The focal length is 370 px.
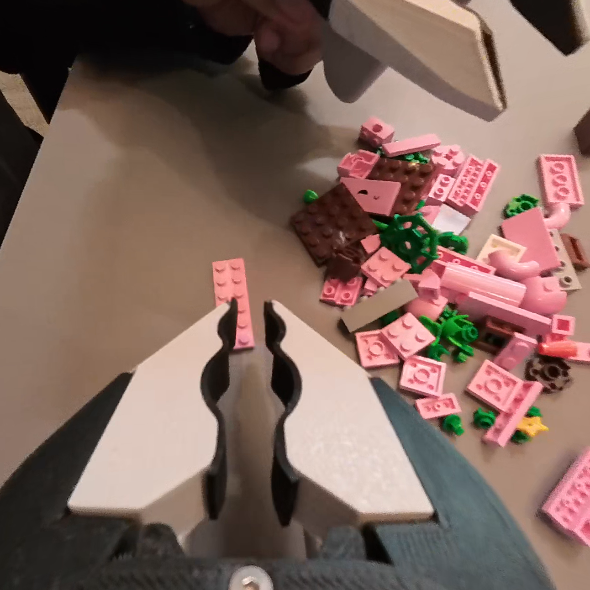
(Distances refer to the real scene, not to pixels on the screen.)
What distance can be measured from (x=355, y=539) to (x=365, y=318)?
0.116 metres

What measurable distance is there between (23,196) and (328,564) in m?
0.249

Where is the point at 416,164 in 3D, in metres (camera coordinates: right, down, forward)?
(0.059, -0.063, 0.201)

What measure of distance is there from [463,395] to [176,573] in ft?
0.480

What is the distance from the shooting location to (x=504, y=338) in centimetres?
17.1

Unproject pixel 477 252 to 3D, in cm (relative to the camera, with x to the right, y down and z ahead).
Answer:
(8.8, -1.9, 19.6)

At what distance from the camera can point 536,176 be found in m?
0.219

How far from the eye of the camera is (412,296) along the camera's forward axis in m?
0.165

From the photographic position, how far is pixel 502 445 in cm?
14.7

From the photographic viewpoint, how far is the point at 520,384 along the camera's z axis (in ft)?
0.526

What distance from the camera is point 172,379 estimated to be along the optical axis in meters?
0.088

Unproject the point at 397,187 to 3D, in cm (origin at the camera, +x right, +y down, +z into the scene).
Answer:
(4.7, -4.9, 19.0)

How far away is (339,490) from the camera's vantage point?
0.064 meters

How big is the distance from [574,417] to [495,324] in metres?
0.047

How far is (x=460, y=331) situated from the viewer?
166 mm

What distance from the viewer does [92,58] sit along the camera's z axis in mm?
267
